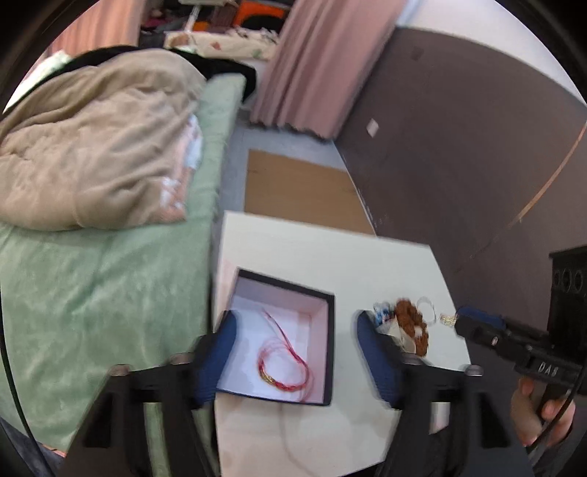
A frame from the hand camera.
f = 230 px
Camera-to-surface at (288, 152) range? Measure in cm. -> Looking through the camera, the surface at (288, 152) is about 136.3 cm away.
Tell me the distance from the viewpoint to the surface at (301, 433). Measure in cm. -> Relative to the camera, the surface at (301, 433) sits at a depth of 18.3 cm.
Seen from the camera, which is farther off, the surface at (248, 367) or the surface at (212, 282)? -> As for the surface at (248, 367) and the surface at (212, 282), the farther away is the surface at (212, 282).
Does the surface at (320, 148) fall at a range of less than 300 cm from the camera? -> Yes
